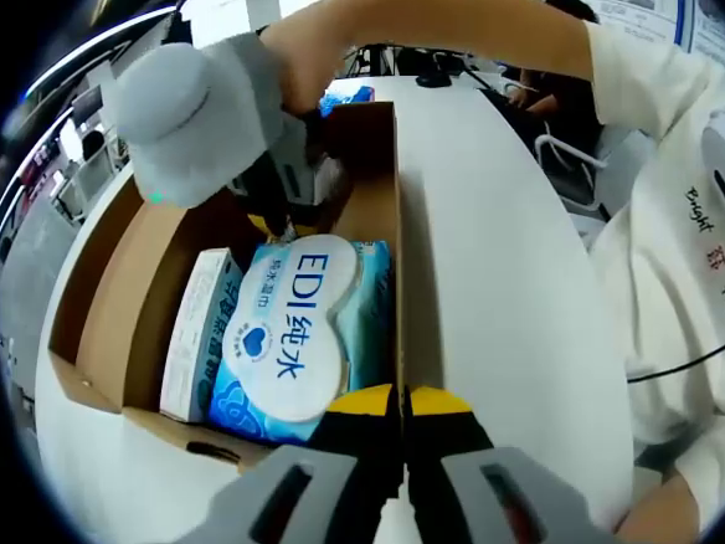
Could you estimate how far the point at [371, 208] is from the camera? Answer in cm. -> 25.6 cm
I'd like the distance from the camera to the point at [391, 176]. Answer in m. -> 0.275 m
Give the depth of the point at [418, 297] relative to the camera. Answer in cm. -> 20.2 cm
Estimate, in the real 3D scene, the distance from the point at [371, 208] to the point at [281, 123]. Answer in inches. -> 6.0 in
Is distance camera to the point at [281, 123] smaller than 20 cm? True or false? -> True
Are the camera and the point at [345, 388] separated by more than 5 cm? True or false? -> True
